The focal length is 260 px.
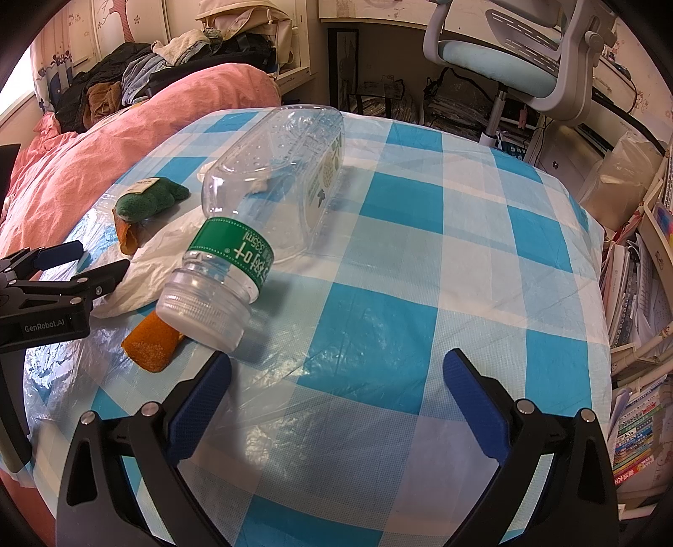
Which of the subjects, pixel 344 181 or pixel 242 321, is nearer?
pixel 242 321

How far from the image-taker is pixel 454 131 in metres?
0.91

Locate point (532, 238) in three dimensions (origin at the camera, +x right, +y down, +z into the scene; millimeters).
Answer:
(146, -33, 151)

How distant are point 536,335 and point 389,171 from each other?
0.16 m

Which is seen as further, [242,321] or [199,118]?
[199,118]

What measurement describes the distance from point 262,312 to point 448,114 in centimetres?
120.4

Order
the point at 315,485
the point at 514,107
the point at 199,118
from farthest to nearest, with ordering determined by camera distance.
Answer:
the point at 514,107, the point at 199,118, the point at 315,485

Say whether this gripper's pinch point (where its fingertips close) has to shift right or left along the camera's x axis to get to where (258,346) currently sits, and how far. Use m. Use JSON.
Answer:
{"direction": "left", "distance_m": 0.038}

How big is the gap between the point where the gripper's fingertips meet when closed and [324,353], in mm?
17

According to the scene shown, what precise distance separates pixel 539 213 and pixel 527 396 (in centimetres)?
15.7

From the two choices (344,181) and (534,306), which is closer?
(534,306)

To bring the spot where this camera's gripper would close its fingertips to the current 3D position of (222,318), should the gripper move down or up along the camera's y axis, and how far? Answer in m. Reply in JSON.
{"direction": "up", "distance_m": 0.023}

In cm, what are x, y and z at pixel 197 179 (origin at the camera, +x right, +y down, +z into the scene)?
(-12.5, -9.4, 19.6)

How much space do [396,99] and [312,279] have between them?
115.9cm

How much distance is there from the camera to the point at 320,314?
0.408ft

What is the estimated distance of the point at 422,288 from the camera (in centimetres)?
13.1

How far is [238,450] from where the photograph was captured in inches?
3.46

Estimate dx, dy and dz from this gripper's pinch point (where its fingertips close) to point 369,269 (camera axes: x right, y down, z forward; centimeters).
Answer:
(1.7, -4.4, 0.9)

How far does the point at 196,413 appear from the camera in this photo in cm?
7.2

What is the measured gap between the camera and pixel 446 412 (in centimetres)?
9.6

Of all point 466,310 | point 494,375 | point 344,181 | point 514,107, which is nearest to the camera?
point 494,375

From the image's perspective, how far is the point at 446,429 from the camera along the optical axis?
92 mm

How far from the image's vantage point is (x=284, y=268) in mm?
140

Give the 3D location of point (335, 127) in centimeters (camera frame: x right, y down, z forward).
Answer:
(-0.1, -9.5, 13.8)

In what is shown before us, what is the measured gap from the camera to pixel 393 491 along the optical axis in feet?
0.26

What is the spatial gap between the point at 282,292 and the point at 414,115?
117.4 cm

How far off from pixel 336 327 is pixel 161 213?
16.4 centimetres
